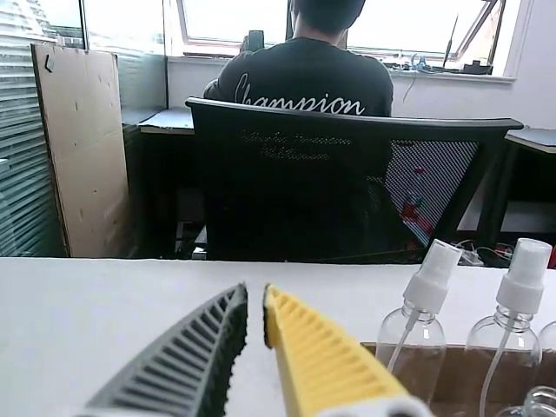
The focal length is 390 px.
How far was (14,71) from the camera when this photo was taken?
0.933m

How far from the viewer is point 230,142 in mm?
615

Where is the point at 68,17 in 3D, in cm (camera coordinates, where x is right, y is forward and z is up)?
(-63.6, 118.3, 57.8)

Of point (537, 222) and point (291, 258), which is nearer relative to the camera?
point (291, 258)

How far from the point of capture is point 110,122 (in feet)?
4.941

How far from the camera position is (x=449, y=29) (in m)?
2.756

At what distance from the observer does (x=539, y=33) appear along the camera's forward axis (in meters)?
2.520

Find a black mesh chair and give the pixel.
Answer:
(287, 191)

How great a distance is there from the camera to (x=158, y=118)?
2066 mm

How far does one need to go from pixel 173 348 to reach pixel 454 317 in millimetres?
422

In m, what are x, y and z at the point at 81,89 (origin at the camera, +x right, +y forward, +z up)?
(-0.625, 1.243, 0.380)

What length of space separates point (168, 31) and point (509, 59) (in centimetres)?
224.2

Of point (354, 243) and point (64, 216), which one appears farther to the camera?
point (64, 216)

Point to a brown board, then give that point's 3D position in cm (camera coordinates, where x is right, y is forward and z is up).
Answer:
(79,148), at (-63.5, 125.1, 19.2)

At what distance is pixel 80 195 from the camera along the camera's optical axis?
4.135ft

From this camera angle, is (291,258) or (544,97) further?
(544,97)

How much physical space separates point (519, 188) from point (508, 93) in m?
0.692

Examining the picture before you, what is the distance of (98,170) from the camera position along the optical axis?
1407mm

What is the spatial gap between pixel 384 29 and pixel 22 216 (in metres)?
2.572
